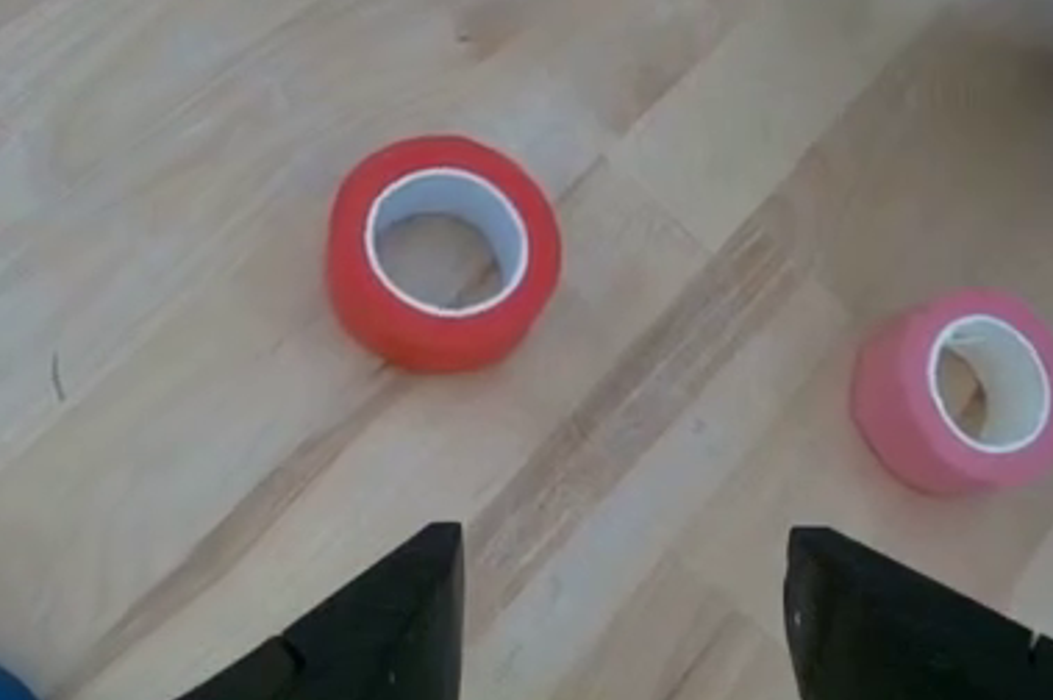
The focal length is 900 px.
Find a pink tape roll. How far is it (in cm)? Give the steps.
Location: (982, 326)
Opposite edges: (922, 306), (1005, 485)
Apparent size = sqrt((1005 - 922)^2 + (485 - 306)^2) = 197 px
True size: about 5.8 cm
Depth = focal length * true size / apparent size = 900 * 5.8 / 197 = 26.5 cm
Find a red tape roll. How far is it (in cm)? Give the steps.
Location: (445, 176)
Opposite edges: (443, 137), (443, 370)
Apparent size = 370 - 137 = 233 px
True size: about 6.3 cm
Depth = focal length * true size / apparent size = 900 * 6.3 / 233 = 24.3 cm
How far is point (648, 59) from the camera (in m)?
0.29
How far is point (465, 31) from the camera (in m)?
0.28
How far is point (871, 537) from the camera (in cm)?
27.3
